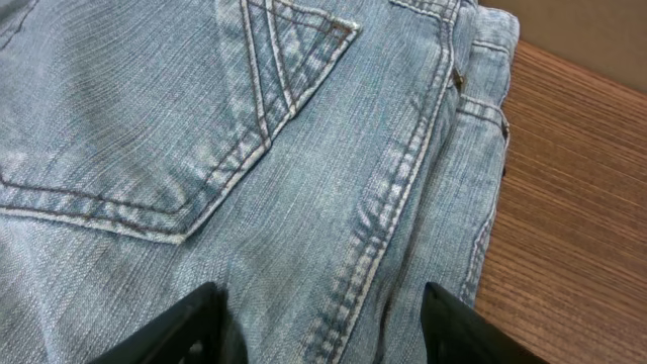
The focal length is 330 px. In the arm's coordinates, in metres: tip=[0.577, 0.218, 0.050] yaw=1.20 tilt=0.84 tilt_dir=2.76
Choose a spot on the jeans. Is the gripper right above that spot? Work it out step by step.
Jeans: pixel (255, 142)
Spot straight below the gripper: (321, 299)
Error right in the image ≈ -0.026 m
Error up in the image ≈ 0.055 m
Image right, in the arm's axes = (cos(yaw), sin(yaw)) = (cos(1.20), sin(1.20)) = (0.362, 0.932)
Image up, in the arm's axes = (-sin(yaw), cos(yaw)) = (-0.932, 0.362)
Move = error right × image right + error up × image up = -0.026 × (0.362, 0.932) + 0.055 × (-0.932, 0.362) = (-0.061, -0.004) m
Target = tip + move = (0.577, 0.218) + (-0.061, -0.004) = (0.516, 0.214) m
Length of the move = √((-0.061)² + (-0.004)²) = 0.061 m
Lined up (within 0.02 m)? 0.061 ≥ 0.02, so no
